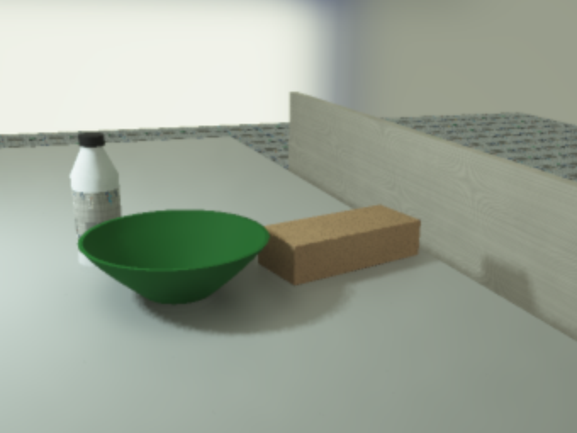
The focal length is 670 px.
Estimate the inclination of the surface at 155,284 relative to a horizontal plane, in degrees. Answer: 47°
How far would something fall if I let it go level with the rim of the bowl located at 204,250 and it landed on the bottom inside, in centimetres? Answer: 6.2 cm
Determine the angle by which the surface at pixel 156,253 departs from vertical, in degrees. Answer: 47°
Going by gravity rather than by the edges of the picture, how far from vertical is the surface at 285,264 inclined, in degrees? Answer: 0°
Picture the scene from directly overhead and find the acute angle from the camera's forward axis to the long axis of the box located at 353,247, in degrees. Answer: 57°
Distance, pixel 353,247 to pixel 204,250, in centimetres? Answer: 18.8 cm
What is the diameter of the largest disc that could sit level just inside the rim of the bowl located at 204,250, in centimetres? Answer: 20.1 cm
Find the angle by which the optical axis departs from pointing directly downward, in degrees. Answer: 73°
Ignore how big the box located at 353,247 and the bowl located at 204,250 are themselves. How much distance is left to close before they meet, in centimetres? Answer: 2.1 cm
